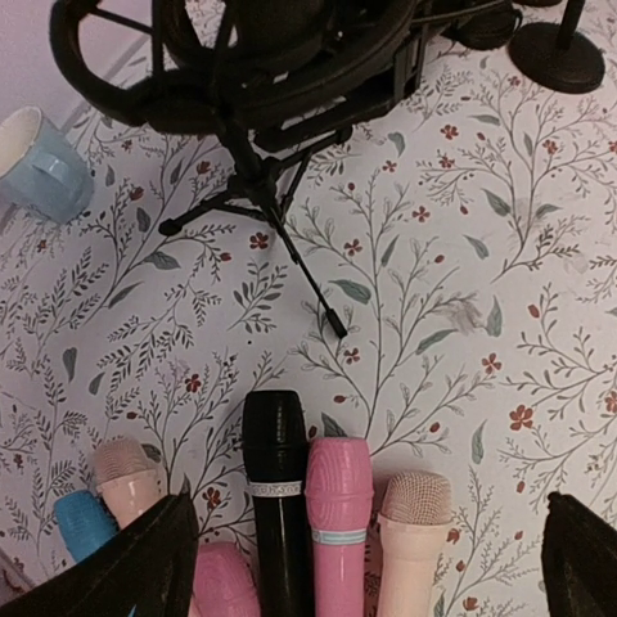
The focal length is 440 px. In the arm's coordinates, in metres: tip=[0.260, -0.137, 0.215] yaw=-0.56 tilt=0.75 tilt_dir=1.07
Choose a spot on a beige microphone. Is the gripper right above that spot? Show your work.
Beige microphone: pixel (414, 519)
Spot straight below the gripper: (385, 467)
Gap right in the image ≈ 0.019 m
Gap up in the image ≈ -0.031 m
Image right, in the arm's axes = (cos(yaw), sin(yaw)) = (cos(-0.56), sin(-0.56)) = (0.847, -0.531)
Image up, in the arm's axes = (-sin(yaw), cos(yaw)) = (0.531, 0.847)
Move = gap right × image right + gap up × image up = 0.019 × (0.847, -0.531) + (-0.031) × (0.531, 0.847) = (0.000, -0.036) m
Goal = tip + move = (0.260, -0.137) + (0.000, -0.036) = (0.260, -0.173) m
Length of the move = √(0.000² + (-0.036)²) = 0.036 m
Lined up (within 0.02 m)? 0.036 ≥ 0.02, so no
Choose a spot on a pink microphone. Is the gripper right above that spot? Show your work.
Pink microphone: pixel (339, 472)
Spot straight below the gripper: (385, 467)
Gap right in the image ≈ -0.027 m
Gap up in the image ≈ 0.000 m
Image right, in the arm's axes = (cos(yaw), sin(yaw)) = (cos(-0.56), sin(-0.56)) = (0.847, -0.531)
Image up, in the arm's axes = (-sin(yaw), cos(yaw)) = (0.531, 0.847)
Move = gap right × image right + gap up × image up = -0.027 × (0.847, -0.531) + 0.000 × (0.531, 0.847) = (-0.023, 0.014) m
Goal = tip + move = (0.260, -0.137) + (-0.023, 0.014) = (0.237, -0.123) m
Length of the move = √((-0.023)² + 0.014²) = 0.027 m
Lined up (within 0.02 m)? 0.027 ≥ 0.02, so no
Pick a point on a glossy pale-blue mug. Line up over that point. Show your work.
Glossy pale-blue mug: pixel (28, 161)
Spot straight below the gripper: (385, 467)
Gap right in the image ≈ -0.292 m
Gap up in the image ≈ 0.221 m
Image right, in the arm's axes = (cos(yaw), sin(yaw)) = (cos(-0.56), sin(-0.56)) = (0.847, -0.531)
Image up, in the arm's axes = (-sin(yaw), cos(yaw)) = (0.531, 0.847)
Move = gap right × image right + gap up × image up = -0.292 × (0.847, -0.531) + 0.221 × (0.531, 0.847) = (-0.130, 0.342) m
Goal = tip + move = (0.260, -0.137) + (-0.130, 0.342) = (0.130, 0.205) m
Length of the move = √((-0.130)² + 0.342²) = 0.366 m
Already lined up (within 0.02 m)? 0.366 ≥ 0.02, so no
